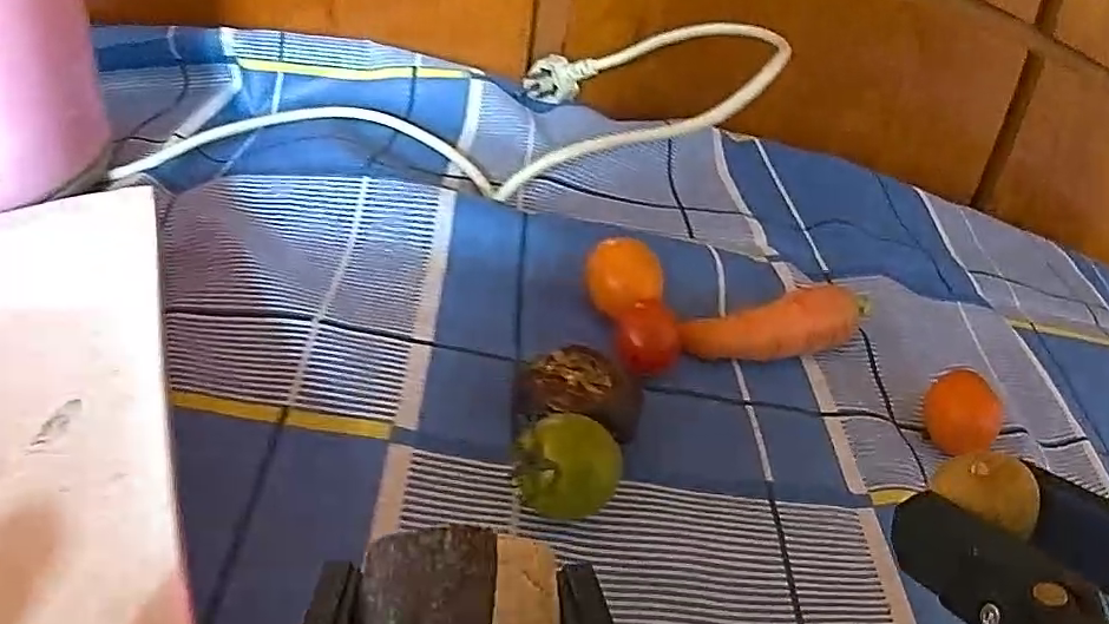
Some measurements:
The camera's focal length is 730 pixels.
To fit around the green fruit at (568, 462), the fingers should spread 32 millimetres.
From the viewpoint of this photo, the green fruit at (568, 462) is 206 millimetres away.
